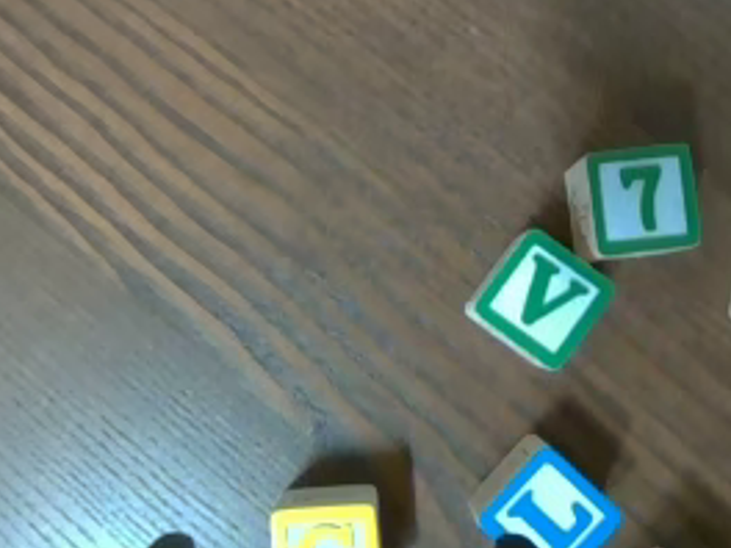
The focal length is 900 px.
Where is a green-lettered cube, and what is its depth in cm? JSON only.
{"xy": [544, 294], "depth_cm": 25.5}
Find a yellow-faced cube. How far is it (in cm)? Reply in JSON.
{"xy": [322, 518], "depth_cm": 25.5}
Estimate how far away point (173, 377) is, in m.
0.291
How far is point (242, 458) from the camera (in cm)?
28.8
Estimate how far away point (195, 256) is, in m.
0.293
